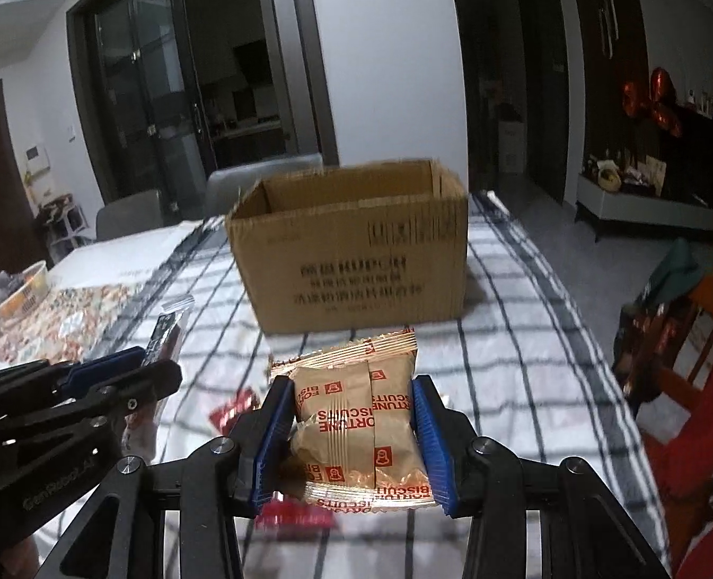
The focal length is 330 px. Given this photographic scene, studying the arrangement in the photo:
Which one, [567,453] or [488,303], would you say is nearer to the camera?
[567,453]

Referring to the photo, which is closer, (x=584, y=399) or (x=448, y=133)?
(x=584, y=399)

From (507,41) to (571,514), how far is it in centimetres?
391.9

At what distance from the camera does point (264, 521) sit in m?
0.183

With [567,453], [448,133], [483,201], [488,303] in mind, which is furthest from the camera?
[448,133]

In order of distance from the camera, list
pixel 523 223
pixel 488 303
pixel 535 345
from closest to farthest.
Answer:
pixel 535 345 < pixel 488 303 < pixel 523 223

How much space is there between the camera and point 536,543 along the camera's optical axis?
153 millimetres

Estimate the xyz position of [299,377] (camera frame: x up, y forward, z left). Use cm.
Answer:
(-3.5, 12.4, 2.2)

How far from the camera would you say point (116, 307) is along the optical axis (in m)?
0.501

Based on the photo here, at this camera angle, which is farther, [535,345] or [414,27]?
[414,27]

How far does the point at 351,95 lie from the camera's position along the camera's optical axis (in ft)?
4.107

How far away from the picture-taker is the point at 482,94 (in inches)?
115.58

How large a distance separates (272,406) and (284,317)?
0.270m

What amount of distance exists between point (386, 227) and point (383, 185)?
0.478 feet

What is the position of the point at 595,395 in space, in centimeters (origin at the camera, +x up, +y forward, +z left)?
(-10.1, 24.1, -23.1)

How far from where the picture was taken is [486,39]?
8.443ft

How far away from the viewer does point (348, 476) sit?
90mm

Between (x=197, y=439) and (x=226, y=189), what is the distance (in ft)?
2.396

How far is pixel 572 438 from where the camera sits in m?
0.215

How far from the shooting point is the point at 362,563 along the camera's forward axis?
0.168 m

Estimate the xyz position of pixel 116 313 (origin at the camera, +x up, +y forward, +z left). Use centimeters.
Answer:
(-4.2, 48.3, 44.2)

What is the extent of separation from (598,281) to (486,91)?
2.544 meters

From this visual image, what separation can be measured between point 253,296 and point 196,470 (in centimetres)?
29.0
